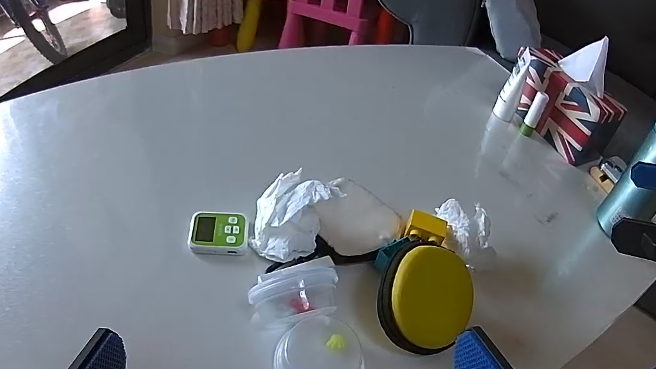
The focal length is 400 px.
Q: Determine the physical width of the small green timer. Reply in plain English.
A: About 0.046 meters across.
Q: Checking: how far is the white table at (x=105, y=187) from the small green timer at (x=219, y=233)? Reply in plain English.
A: About 0.130 meters, straight-line.
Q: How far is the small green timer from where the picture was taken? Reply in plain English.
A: 0.311 meters.
